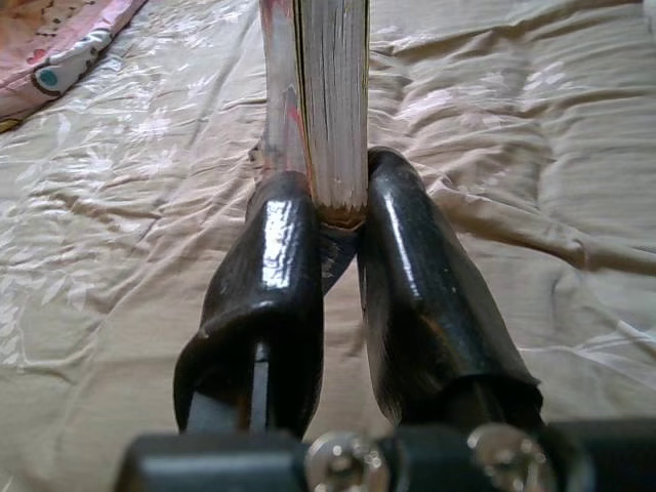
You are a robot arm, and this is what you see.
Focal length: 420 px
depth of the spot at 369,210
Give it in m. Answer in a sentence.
The distance between the lens and the spot at 369,210 is 0.074 metres.

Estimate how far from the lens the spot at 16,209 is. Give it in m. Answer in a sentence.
The spot at 16,209 sits 0.596 metres from the camera.

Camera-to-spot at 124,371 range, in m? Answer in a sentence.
Measured from the camera, the spot at 124,371 is 0.372 metres away.

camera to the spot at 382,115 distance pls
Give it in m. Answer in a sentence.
Relative to the camera, the spot at 382,115 sits at a depth of 0.497 metres.

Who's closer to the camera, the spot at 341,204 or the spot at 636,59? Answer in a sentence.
Comparing the spot at 341,204 with the spot at 636,59, the nearer to the camera is the spot at 341,204.

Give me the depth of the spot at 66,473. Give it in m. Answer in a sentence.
Relative to the camera, the spot at 66,473 sits at a depth of 0.330 metres.

